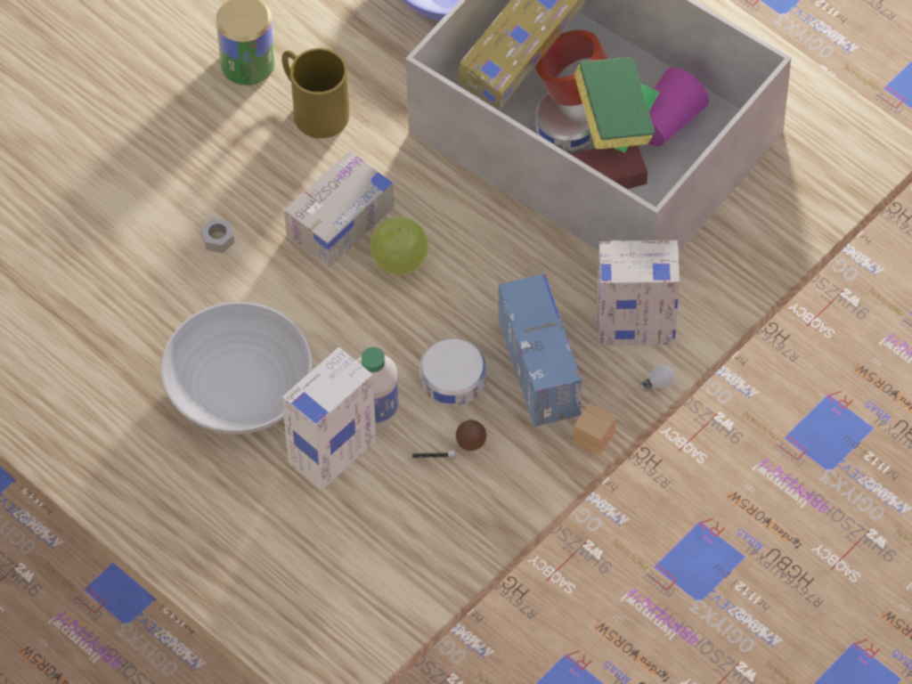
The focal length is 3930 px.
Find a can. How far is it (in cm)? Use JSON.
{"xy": [452, 371], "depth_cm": 501.1}
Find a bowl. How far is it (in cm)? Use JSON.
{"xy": [234, 366], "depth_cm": 505.4}
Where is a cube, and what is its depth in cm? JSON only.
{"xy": [594, 428], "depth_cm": 496.1}
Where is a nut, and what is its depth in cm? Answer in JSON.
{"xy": [217, 228], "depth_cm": 515.9}
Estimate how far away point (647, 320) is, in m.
5.016
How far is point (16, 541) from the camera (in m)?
5.856
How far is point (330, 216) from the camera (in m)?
5.105
